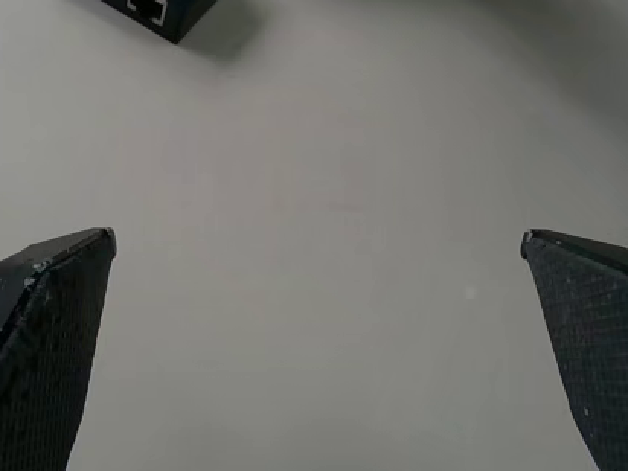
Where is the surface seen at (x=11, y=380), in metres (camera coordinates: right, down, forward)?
(-0.032, 0.015, 0.062)

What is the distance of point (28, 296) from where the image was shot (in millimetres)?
67

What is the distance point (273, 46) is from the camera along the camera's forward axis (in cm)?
20.1

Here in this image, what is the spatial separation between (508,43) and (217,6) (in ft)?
0.399

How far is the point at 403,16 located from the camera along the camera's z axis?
0.231 meters

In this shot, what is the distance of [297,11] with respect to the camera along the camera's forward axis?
8.36 inches

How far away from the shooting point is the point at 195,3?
18.2 centimetres

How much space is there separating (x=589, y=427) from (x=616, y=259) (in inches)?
0.95

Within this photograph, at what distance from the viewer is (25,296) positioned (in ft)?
0.219

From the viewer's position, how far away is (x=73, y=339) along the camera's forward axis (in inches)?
3.10

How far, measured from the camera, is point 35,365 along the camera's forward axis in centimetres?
6.7

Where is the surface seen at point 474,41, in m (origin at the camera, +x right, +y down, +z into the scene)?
(0.063, -0.077, 0.240)

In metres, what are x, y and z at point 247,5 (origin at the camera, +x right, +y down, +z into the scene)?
(-0.023, -0.081, 0.205)

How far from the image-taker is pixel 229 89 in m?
0.186

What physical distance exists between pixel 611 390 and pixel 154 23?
0.525 ft
